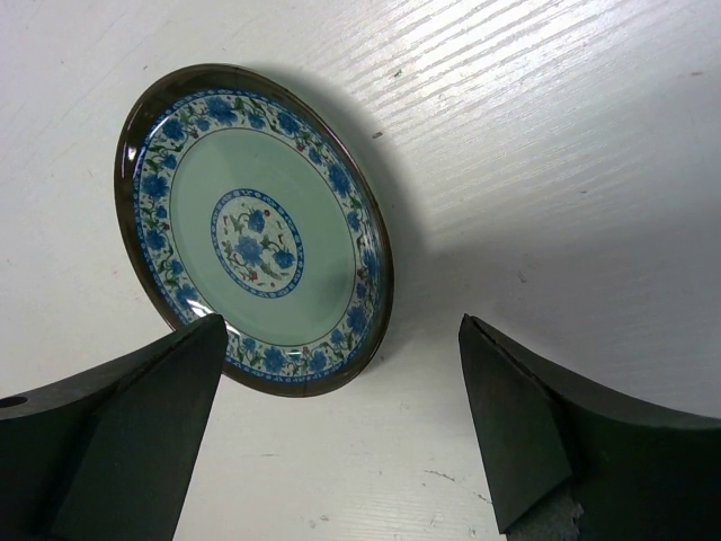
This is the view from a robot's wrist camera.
Prompt: How far does the camera sit from the small blue patterned plate @ x=254, y=231, in cm? Digits only.
Response: 20.3

Prompt: Less than 40 cm between the lens and the point at x=16, y=219?
Response: Yes.

Prompt: Is the point at x=453, y=133 nearer to the point the photo was taken from than the point at x=274, y=342?
Response: Yes.

